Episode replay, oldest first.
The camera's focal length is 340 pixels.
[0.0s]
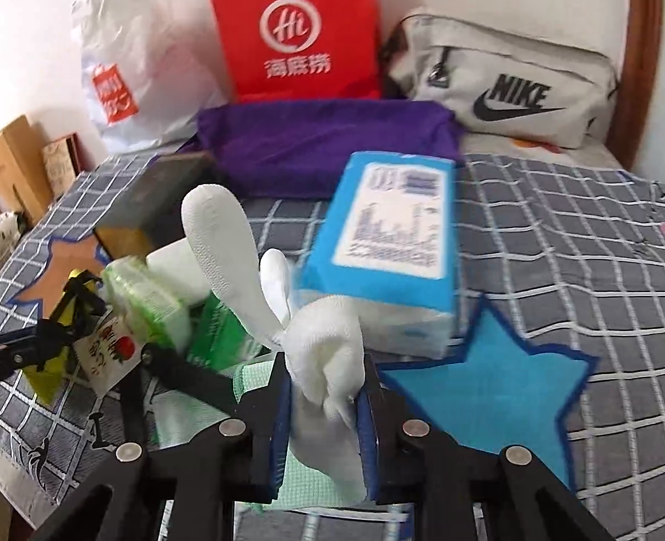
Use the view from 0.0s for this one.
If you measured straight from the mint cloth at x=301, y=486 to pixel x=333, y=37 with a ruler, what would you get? I get 49.1 cm.
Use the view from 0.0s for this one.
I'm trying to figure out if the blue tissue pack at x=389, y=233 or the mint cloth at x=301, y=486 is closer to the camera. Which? The mint cloth, by the look of it.
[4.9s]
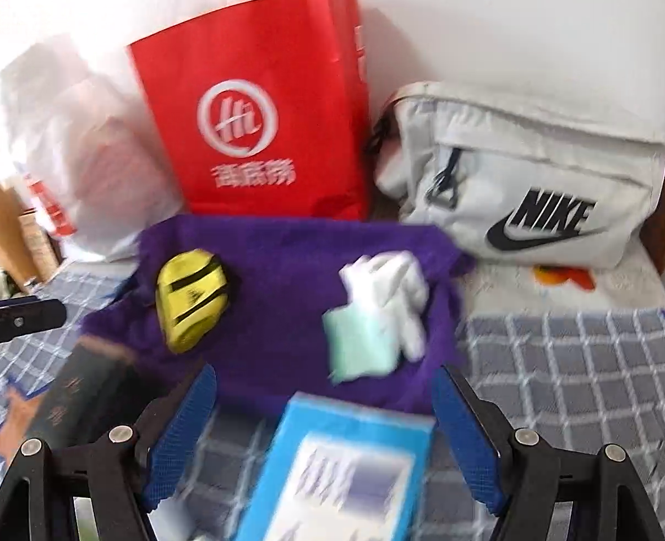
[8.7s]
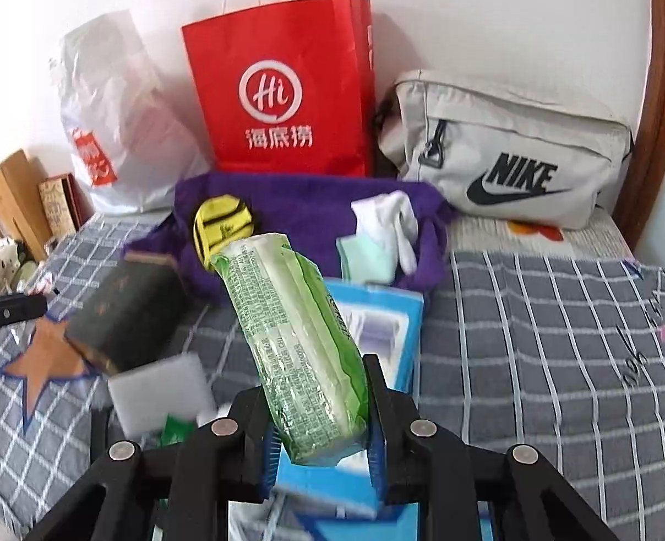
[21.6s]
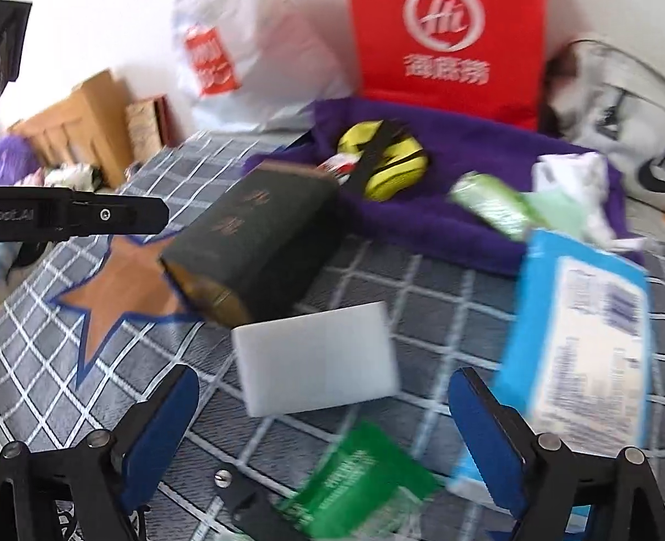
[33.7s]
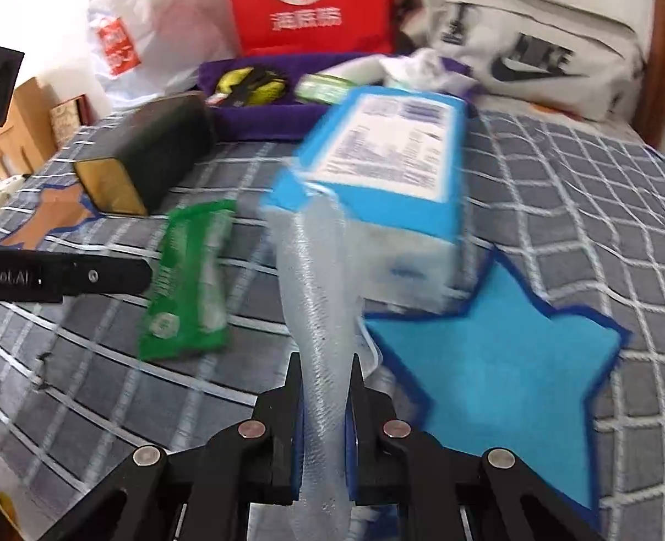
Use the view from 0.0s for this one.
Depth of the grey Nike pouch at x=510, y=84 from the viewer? 36.5 cm or so.
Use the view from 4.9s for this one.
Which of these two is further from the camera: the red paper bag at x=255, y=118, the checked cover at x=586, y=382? The red paper bag, it's more distant.
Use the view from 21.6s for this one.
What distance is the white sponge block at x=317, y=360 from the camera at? 16.8 cm or so.
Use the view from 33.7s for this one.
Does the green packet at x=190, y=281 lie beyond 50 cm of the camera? no
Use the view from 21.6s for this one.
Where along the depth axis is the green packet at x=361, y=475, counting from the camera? 14.7 cm, roughly.
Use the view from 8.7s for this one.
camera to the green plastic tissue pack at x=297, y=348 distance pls About 9.5 cm.
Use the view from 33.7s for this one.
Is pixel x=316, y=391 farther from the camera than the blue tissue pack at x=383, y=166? no
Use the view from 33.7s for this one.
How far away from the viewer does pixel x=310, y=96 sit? Close to 28.8 cm.
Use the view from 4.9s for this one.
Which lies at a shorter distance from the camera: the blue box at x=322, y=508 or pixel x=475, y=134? The blue box at x=322, y=508 is closer to the camera.
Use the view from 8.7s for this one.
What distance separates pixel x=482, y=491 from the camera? Around 6.1 cm.
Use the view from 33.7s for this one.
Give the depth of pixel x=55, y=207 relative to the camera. Approximately 28.5 cm.
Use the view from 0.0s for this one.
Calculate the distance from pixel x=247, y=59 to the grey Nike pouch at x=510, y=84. Around 38.0 cm.
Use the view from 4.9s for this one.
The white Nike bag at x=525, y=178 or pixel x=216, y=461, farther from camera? The white Nike bag at x=525, y=178.
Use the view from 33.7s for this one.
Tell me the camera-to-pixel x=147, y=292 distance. 19.2 cm from the camera.
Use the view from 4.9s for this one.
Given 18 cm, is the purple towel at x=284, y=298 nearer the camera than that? no
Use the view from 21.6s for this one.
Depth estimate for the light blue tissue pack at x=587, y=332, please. The camera is 13.2 cm from the light blue tissue pack at x=587, y=332.
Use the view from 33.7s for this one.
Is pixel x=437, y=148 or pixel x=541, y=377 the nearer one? It looks like pixel x=541, y=377 is nearer.
